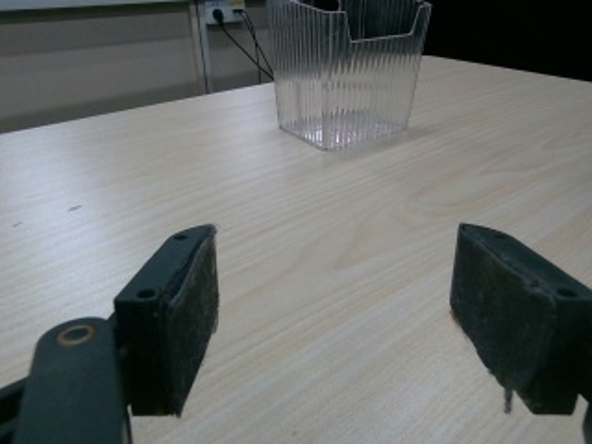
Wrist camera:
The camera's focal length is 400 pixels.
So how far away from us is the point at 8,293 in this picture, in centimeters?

19.4 cm.

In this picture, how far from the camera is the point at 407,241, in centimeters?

22.5 cm.

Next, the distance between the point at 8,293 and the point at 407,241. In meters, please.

0.205 m.

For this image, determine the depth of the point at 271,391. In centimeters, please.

14.7 cm.

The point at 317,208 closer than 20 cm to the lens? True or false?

False.

